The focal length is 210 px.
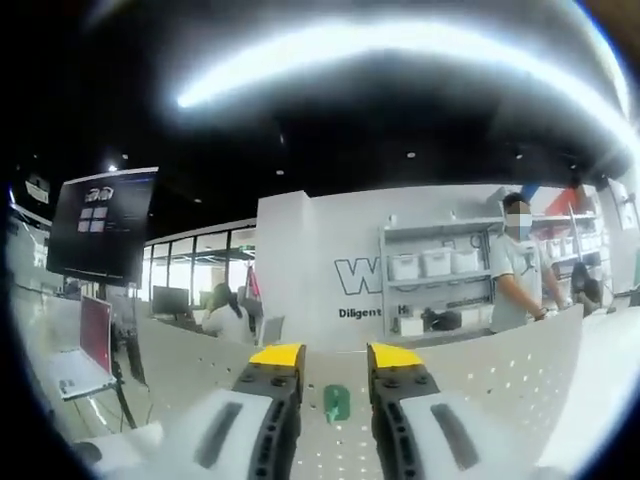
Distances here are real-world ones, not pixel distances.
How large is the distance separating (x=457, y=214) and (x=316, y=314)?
234.1 cm

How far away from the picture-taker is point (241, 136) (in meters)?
1.95

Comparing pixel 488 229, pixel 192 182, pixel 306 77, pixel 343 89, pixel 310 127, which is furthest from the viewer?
pixel 192 182

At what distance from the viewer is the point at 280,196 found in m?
2.99

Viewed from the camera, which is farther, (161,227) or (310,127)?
(161,227)

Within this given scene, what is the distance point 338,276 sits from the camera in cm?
274.4

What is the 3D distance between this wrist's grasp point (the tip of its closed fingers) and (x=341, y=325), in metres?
2.64

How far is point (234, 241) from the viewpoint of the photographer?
385.3 centimetres

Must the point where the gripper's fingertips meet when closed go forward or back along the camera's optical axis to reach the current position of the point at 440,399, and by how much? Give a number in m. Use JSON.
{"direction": "back", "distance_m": 0.081}

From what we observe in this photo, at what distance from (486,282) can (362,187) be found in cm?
216.7

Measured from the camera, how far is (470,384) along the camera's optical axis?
0.14 meters

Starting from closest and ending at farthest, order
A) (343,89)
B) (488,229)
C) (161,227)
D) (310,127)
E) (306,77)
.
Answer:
(306,77), (343,89), (310,127), (488,229), (161,227)

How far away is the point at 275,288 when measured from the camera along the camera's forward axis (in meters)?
2.69

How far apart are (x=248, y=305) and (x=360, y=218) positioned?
185.4cm

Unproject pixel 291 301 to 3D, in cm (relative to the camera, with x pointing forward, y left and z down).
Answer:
(260.6, 52.9, 71.4)

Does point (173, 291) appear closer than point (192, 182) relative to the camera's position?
Yes

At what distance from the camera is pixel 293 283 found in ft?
8.68

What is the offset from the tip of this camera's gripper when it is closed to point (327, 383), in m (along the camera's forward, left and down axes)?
(0.043, 0.017, 0.076)

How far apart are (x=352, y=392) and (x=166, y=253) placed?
608.3 centimetres

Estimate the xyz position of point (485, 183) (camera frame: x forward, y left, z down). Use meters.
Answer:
(2.540, -2.347, -0.957)

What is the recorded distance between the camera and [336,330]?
2.58 meters

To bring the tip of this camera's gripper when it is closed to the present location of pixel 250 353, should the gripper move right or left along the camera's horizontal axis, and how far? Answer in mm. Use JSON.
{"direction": "left", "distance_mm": 99}

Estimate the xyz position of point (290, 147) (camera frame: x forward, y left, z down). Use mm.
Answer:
(2187, 481, -1113)

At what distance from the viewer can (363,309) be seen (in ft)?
8.43

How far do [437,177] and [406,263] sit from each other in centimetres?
145.3

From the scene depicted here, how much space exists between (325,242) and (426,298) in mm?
1519

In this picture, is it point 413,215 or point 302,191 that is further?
point 302,191
